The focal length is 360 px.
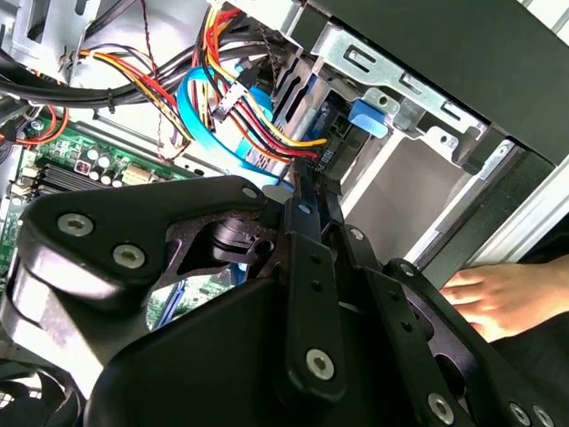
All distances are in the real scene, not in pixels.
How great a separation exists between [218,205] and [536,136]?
0.139m

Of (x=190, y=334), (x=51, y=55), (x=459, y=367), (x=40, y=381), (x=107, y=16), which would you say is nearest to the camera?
(x=190, y=334)

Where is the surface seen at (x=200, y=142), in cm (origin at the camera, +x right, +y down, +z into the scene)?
(-3.5, -3.0, 15.1)

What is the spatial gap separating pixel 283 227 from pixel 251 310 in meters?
0.035

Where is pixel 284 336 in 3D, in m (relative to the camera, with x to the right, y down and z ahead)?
(0.000, 0.023, 0.068)

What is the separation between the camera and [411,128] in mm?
163

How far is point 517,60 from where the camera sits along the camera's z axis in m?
0.133

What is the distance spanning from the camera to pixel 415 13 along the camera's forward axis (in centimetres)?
12.1

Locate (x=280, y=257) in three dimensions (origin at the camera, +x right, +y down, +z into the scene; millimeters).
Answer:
(-1, 12, 96)

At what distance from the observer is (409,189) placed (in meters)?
0.235

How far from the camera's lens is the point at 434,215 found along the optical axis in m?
0.181

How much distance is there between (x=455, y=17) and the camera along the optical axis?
123 mm

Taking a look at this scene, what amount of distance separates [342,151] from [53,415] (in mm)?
347

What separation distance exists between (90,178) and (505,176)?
0.955 ft

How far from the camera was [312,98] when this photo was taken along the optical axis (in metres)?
0.172

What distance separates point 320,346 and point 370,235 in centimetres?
20.0

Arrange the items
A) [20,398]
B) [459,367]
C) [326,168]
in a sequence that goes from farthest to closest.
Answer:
[20,398] > [326,168] > [459,367]

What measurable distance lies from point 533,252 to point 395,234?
34.3cm

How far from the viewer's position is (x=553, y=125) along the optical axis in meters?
0.149

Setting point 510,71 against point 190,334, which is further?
point 510,71

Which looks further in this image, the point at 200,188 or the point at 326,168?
the point at 326,168

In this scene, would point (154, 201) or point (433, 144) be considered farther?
point (433, 144)

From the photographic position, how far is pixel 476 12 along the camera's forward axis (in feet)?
0.403
